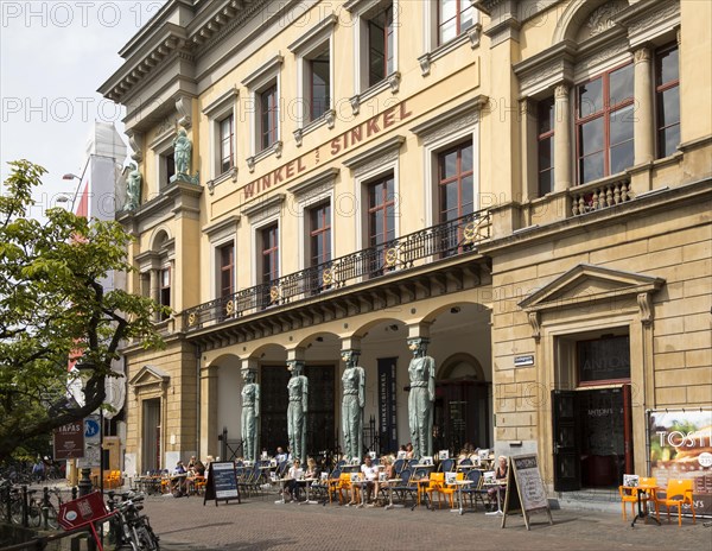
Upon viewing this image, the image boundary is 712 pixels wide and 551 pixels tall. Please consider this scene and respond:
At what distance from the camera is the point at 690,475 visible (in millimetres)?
15141

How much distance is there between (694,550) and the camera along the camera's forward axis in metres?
12.2

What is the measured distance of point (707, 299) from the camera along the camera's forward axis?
50.4ft

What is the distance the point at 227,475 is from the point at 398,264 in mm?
6788

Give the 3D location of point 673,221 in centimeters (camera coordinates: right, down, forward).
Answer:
(537, -91, 1598)

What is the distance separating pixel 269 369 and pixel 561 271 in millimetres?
16457

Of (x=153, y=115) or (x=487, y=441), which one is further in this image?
(x=153, y=115)

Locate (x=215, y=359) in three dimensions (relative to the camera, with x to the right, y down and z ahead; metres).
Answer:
(-4.77, 2.84, 32.03)

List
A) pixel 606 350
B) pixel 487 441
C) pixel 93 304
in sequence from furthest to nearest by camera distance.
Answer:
pixel 487 441, pixel 606 350, pixel 93 304

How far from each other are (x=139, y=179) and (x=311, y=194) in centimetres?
1258

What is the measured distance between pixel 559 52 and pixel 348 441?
11278mm

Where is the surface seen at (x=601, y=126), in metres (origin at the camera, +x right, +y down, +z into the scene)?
(4.80, -2.92, 18.52)

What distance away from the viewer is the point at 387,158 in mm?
24656

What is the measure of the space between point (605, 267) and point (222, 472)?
11.4 metres

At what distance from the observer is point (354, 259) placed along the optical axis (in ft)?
82.5

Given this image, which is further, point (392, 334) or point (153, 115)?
point (153, 115)

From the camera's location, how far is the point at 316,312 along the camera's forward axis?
26.5 metres

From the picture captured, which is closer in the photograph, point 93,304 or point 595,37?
point 93,304

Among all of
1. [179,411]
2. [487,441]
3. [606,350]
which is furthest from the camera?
[179,411]

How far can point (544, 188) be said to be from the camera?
1962 centimetres

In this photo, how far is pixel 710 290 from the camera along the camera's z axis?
603 inches

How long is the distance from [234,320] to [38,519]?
35.8 feet

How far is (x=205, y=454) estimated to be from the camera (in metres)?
32.0
